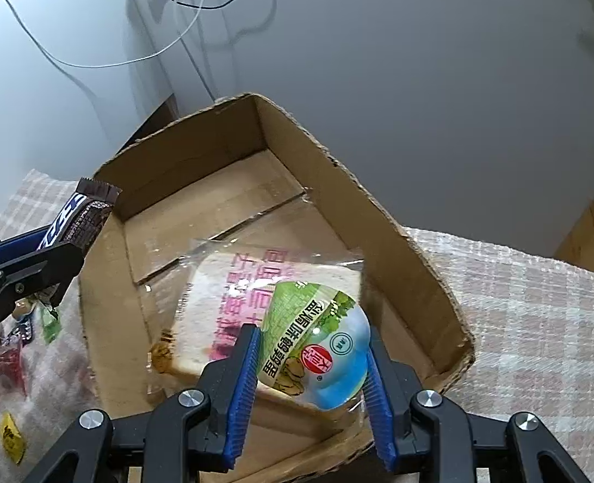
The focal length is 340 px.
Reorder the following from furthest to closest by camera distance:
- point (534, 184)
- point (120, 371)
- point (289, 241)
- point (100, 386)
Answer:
point (534, 184) > point (289, 241) > point (120, 371) > point (100, 386)

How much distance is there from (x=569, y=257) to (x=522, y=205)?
0.172m

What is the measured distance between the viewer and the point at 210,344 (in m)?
0.165

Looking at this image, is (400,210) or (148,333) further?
(400,210)

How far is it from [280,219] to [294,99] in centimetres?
44.7

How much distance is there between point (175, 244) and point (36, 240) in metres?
0.117

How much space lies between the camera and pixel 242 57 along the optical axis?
57.2cm

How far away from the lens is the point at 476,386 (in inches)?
6.39

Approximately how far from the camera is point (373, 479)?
0.477 ft

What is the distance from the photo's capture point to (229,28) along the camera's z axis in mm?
523

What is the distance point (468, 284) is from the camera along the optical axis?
19.9cm

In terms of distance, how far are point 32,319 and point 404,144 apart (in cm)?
63.9

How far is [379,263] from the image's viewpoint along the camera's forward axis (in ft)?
0.625

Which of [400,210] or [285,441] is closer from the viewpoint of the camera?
[285,441]

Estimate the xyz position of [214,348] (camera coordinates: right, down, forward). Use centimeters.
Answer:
(-4.3, 5.5, 16.4)

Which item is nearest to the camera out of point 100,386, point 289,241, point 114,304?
point 100,386

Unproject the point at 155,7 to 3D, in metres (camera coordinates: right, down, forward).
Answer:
(-0.289, -0.474, 0.513)

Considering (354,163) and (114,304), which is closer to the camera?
(114,304)

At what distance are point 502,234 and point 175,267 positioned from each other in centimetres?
71.8

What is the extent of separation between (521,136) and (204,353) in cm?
59.2

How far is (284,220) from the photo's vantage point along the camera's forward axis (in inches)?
9.85

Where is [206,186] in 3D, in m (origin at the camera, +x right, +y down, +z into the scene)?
(-0.080, -0.049, 0.287)

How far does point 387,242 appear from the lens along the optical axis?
0.173 m
